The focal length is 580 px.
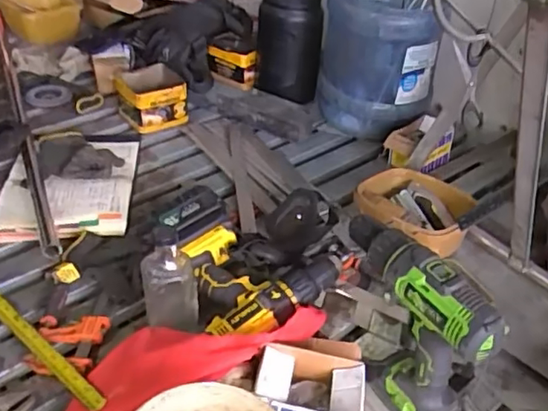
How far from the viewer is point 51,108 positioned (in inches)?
50.07

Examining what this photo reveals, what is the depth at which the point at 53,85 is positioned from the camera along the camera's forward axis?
1.32 metres

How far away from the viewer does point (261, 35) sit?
4.166 ft

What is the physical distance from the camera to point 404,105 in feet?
3.81

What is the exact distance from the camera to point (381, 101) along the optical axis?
3.744 feet

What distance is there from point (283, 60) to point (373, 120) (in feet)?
0.80

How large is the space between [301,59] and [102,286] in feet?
2.12

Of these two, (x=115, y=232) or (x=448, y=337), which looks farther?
(x=115, y=232)

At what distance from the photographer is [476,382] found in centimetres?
75.6

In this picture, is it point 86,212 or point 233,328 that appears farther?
point 86,212

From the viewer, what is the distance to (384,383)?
0.71 metres

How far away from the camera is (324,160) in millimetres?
1187

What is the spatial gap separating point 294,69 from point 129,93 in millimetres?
345

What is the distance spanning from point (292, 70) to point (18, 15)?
0.69 meters

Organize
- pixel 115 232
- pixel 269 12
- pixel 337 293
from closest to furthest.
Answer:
pixel 337 293 < pixel 115 232 < pixel 269 12

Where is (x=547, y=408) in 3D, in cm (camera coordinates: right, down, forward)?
(35.4, 26.3, 71.5)

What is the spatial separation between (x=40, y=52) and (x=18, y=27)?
0.14m

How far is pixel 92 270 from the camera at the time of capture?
889mm

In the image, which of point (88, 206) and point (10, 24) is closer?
point (88, 206)

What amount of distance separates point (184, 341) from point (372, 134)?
65.8 cm

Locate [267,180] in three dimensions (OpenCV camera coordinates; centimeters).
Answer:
(-1.0, -4.6, 110.6)

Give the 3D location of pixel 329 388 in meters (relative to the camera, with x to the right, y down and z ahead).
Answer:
(0.069, 0.228, 0.716)

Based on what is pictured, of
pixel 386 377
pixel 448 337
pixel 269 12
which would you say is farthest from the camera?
pixel 269 12
